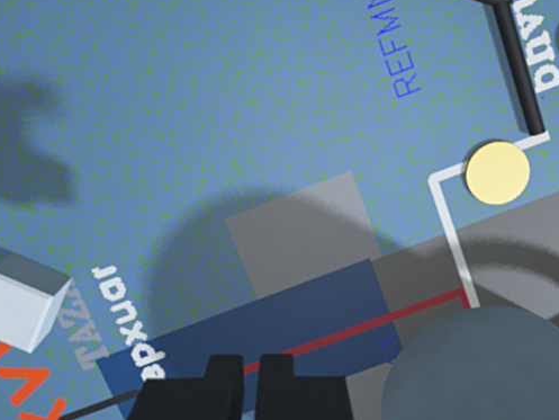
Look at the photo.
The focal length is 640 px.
Less than 55 cm between the lens and the coin near <497, 172>?

yes

what's the real distance pixel <496, 64> to the mug near <512, 400>
Reply in plain English.

Around 12 cm, point to point.

Say which is nearer to the lens: the mug near <512, 400> or the block near <19, 302>. Reply in plain English.

It looks like the mug is nearer.

Please tell me the depth of pixel <496, 64> as seen from the camera. Reply in plain English.

It's about 23 cm away.

